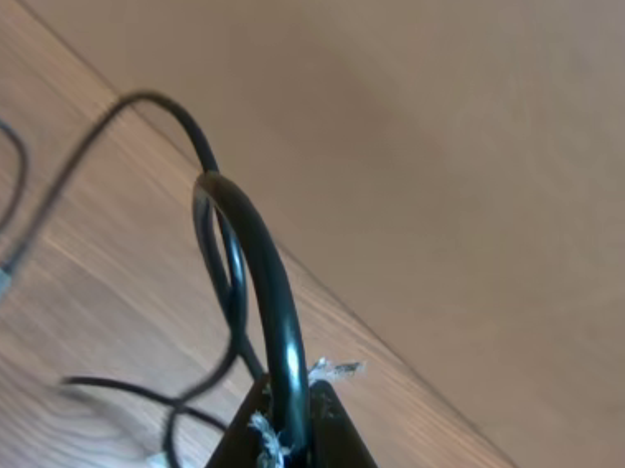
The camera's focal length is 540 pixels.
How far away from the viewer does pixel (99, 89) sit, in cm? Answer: 58.6 cm
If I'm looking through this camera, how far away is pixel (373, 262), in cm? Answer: 56.3 cm
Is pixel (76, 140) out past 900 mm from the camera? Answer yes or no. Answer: No
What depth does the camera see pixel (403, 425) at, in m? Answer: 0.625 m
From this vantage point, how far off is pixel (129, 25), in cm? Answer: 51.6 cm
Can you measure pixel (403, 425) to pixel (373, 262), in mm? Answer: 205 mm
